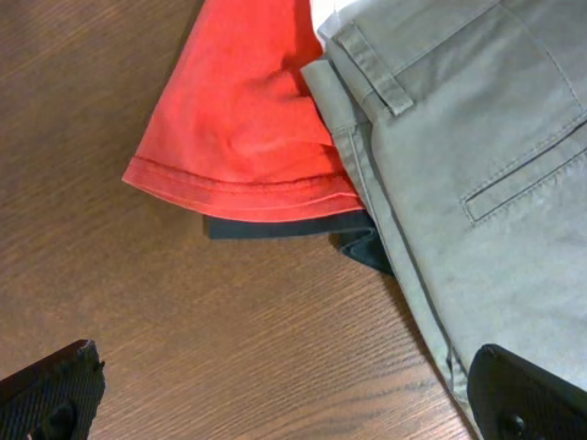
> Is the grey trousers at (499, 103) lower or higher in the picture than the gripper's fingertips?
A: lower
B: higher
B
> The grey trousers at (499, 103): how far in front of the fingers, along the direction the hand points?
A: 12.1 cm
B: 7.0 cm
A
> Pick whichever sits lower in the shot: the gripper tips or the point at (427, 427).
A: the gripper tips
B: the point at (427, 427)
B
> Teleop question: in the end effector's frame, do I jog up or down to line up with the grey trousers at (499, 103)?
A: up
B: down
A
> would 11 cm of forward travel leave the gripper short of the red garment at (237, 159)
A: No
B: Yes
B
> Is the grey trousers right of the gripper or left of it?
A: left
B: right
B
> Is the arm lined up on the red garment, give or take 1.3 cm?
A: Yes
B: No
B
